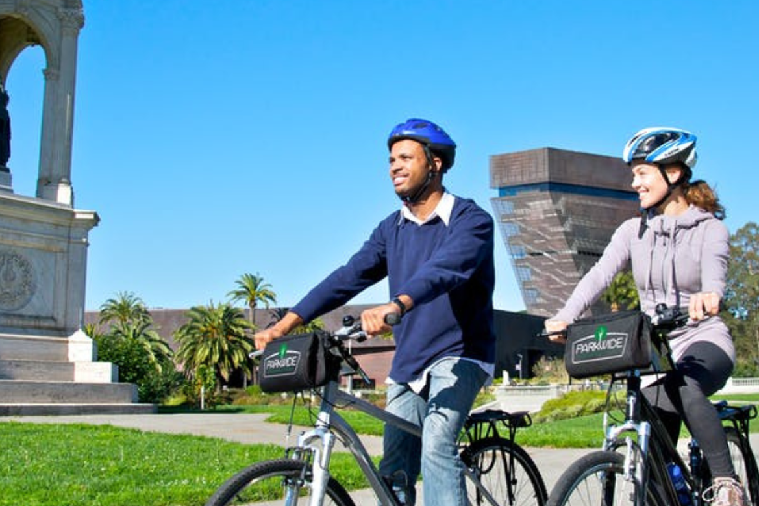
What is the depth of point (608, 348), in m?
3.031
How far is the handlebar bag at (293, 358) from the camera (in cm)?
299.4
